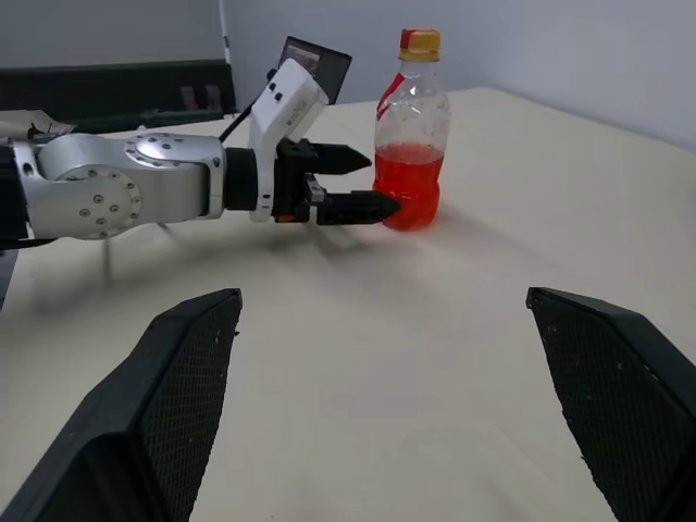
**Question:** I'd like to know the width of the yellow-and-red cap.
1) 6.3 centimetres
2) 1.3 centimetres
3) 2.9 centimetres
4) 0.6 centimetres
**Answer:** 3) 2.9 centimetres

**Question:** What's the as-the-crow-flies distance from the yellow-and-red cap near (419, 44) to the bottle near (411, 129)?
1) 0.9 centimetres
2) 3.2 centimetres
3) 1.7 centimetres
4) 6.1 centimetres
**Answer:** 4) 6.1 centimetres

